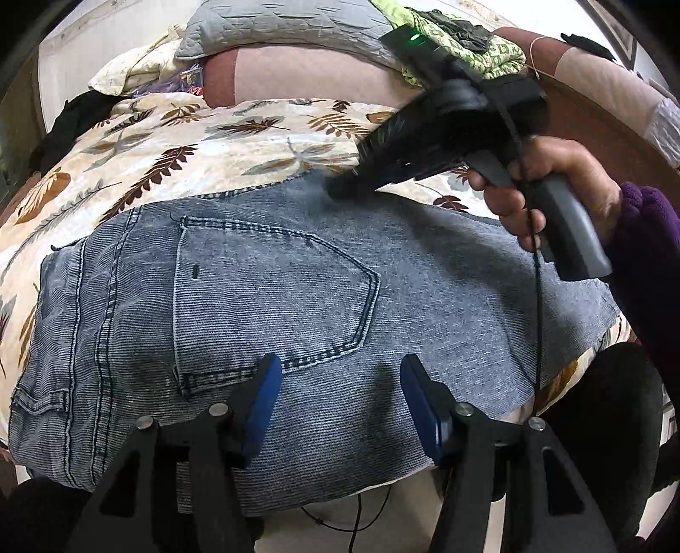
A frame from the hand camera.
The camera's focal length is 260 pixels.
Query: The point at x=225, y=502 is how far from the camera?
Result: 3.9 centimetres
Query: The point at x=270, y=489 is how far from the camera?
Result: 8.4 centimetres
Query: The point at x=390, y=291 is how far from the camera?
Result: 17.6 centimetres
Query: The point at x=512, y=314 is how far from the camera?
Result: 18.9 centimetres
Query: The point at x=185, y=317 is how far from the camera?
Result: 11.5 centimetres
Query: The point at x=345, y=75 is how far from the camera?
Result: 50.4 centimetres
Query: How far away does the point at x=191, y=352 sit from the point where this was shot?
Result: 10.9 centimetres
